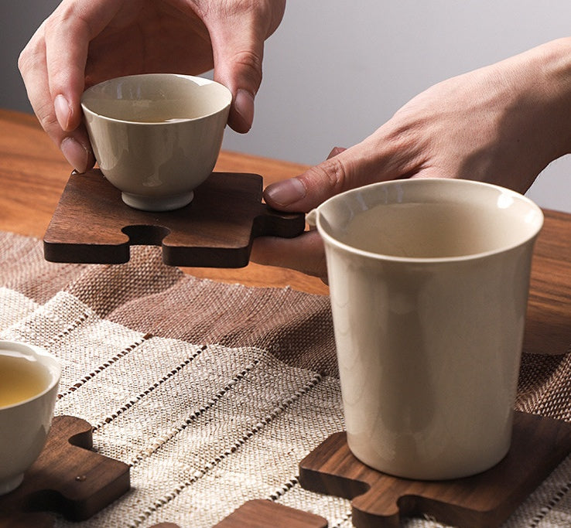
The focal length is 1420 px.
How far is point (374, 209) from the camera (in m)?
0.525
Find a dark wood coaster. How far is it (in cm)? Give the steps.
Location: (176, 229)
Edges: (48, 227), (303, 220)
Size in pixels = √((303 - 48)² + (227 - 220)²) = 255 px
Physical size ≈ 11.1 cm
Depth = focal length · physical size / size in pixels = 1420 · 11.1 / 255 = 61.8 cm
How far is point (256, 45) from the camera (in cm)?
69.5
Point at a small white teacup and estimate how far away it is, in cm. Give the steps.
Location: (157, 135)
Edges: (94, 146), (225, 123)
Size in pixels = √((225 - 94)² + (146 - 123)²) = 133 px
Physical size ≈ 5.8 cm
Depth = focal length · physical size / size in pixels = 1420 · 5.8 / 133 = 61.9 cm
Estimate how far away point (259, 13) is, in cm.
72.1
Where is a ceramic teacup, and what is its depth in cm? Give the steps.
Location: (429, 320)
Edges: (427, 181), (429, 478)
Size in pixels = √((429 - 427)² + (478 - 181)²) = 297 px
Physical size ≈ 10.6 cm
Depth = focal length · physical size / size in pixels = 1420 · 10.6 / 297 = 50.7 cm
